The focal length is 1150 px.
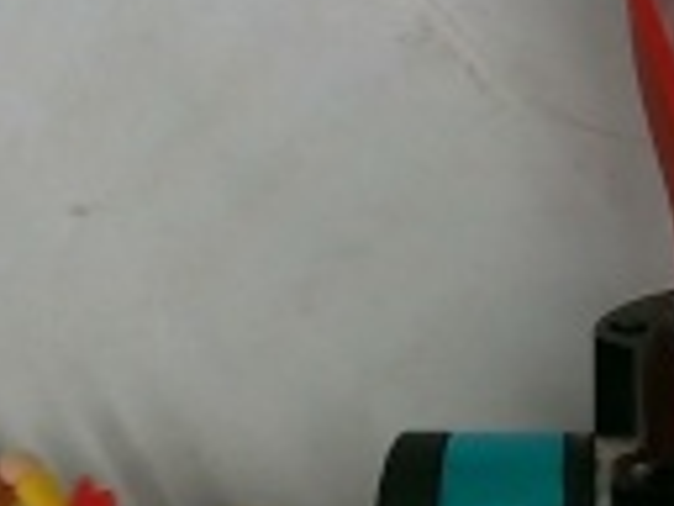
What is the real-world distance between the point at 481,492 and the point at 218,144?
58 mm

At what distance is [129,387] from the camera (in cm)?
12.3

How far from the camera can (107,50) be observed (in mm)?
132

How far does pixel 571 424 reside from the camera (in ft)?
0.356

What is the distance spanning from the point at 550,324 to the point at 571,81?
25 millimetres

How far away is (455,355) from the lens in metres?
0.113

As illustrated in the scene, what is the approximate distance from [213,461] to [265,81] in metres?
0.040

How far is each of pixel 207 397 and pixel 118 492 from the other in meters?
0.013

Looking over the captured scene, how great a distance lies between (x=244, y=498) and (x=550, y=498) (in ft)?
0.151

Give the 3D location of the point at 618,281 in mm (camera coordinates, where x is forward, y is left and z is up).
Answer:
(110, -28, -3)

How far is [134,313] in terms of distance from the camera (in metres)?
0.125

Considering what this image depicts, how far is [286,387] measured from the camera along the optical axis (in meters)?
0.118

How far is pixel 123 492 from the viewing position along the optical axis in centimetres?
12.1

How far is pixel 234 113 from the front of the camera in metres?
0.126

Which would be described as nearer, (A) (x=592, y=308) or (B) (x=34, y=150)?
(A) (x=592, y=308)

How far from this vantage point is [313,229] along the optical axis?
12.1cm

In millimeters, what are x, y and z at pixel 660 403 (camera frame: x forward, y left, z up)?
(77, -23, -10)

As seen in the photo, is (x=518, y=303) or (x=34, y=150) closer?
(x=518, y=303)

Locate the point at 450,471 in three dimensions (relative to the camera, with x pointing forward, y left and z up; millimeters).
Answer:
(82, -8, -16)
